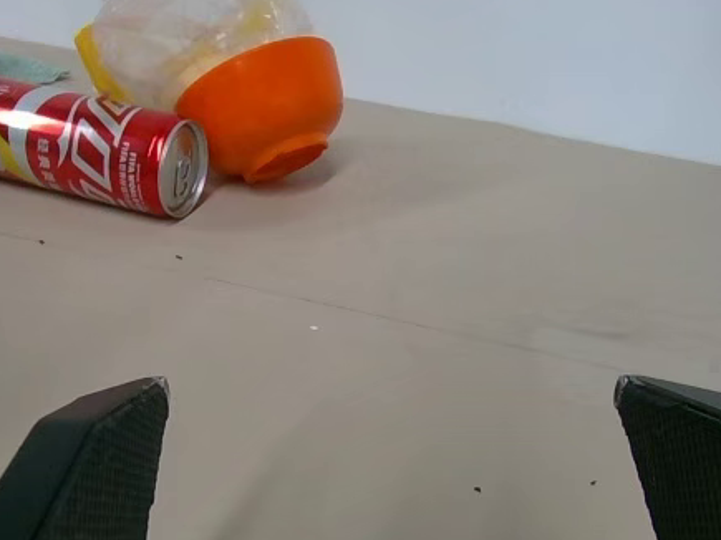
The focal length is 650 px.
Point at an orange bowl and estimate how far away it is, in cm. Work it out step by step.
Position in the image: (262, 106)
Edge pixels: (241, 54), (299, 170)
Apparent size = sqrt((299 - 241)^2 + (170 - 54)^2) = 130 px
Actual size: about 7.7 cm
Distance = focal length * actual size / apparent size = 650 * 7.7 / 130 = 38.5 cm
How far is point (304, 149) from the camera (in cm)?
40.1
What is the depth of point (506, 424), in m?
0.228
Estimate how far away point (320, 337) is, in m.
0.266
